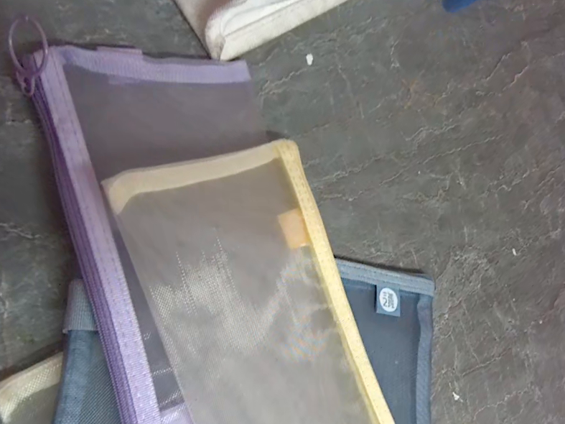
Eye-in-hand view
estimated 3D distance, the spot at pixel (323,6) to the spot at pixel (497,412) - 12.3 inches
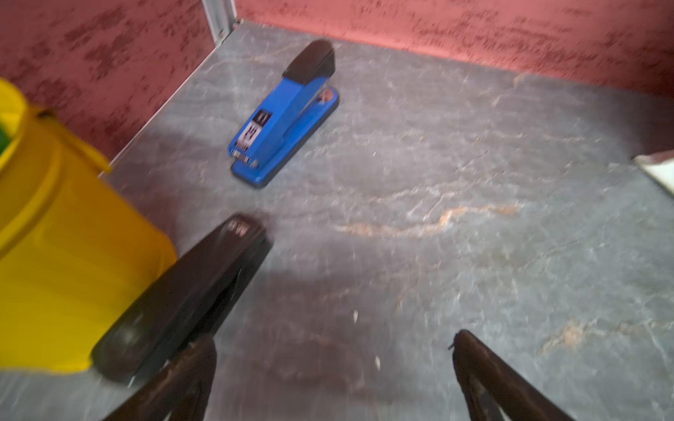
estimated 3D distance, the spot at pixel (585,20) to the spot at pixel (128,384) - 22.5 inches
